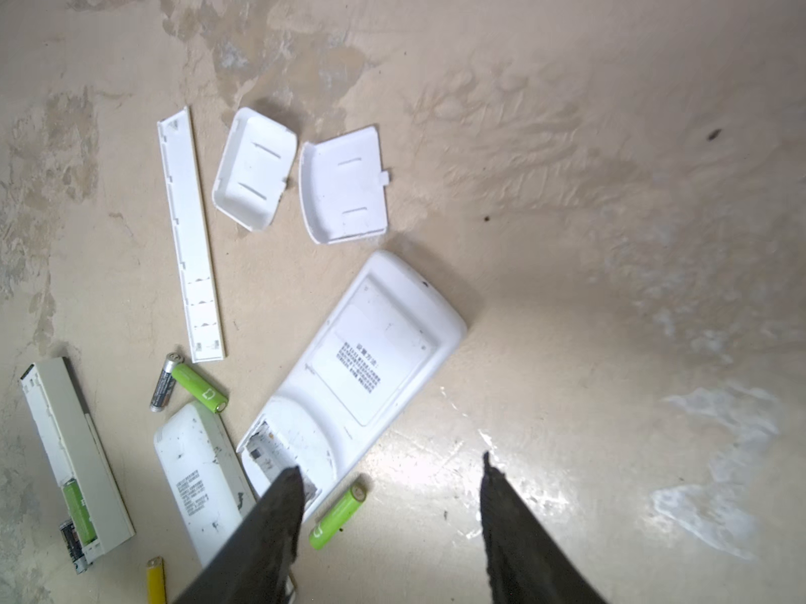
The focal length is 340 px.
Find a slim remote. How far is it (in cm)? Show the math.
Location: (68, 418)
Endpoints: (35, 363), (106, 553)
Span in the image = √((106 − 35)² + (553 − 363)²) = 203 px
Physical span ≈ 14.9 cm
Distance = focal length × physical span ÷ span in the image = 340 × 14.9 ÷ 203 = 25.0 cm
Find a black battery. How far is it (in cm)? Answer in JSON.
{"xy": [163, 383], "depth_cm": 23.1}
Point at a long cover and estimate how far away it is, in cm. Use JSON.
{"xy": [189, 235], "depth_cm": 22.1}
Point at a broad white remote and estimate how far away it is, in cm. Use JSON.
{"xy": [371, 355], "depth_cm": 15.7}
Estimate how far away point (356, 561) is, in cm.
18.8
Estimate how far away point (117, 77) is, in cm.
24.3
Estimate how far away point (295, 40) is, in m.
0.183
